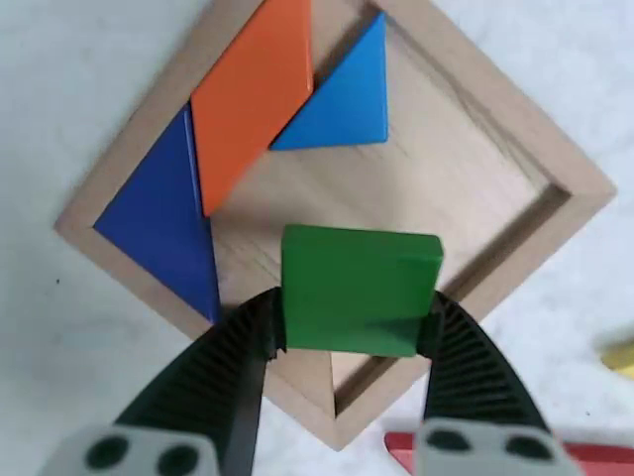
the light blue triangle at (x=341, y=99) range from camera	13 cm
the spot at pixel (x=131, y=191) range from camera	14 cm
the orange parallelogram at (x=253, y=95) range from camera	13 cm
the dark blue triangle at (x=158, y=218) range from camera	14 cm
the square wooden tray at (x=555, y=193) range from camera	14 cm
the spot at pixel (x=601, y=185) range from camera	14 cm
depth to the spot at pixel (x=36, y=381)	16 cm
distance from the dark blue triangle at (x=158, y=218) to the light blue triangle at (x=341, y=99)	7 cm
